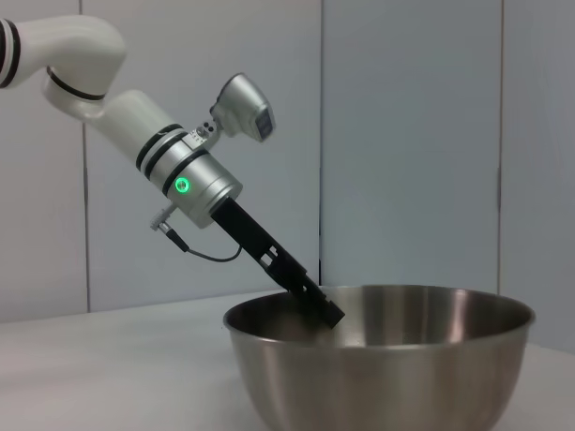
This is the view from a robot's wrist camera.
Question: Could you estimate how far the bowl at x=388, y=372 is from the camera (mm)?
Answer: 310 mm

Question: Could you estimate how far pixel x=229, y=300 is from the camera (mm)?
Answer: 885 mm

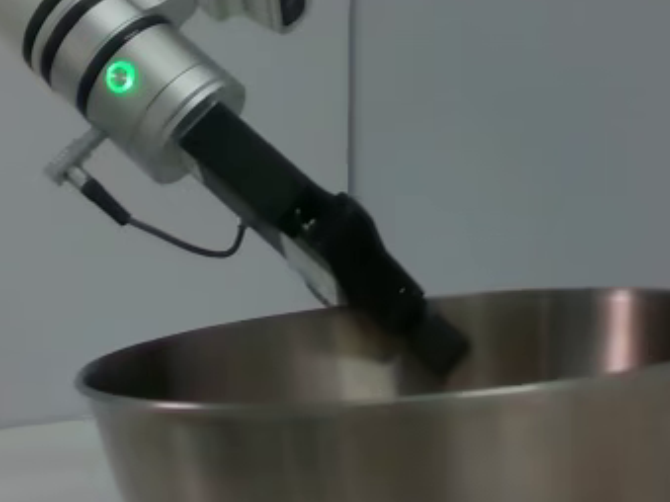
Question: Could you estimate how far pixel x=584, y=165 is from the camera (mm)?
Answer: 776 mm

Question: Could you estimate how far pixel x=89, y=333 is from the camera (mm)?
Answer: 879 mm

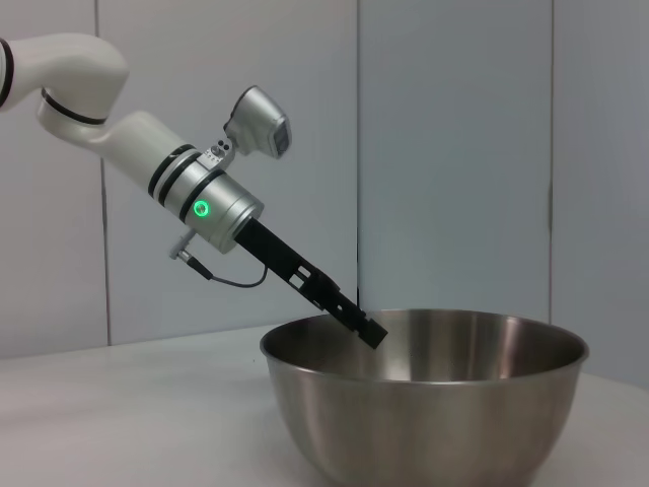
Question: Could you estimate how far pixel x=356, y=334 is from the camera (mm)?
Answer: 496 mm

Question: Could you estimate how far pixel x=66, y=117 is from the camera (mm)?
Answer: 495 mm

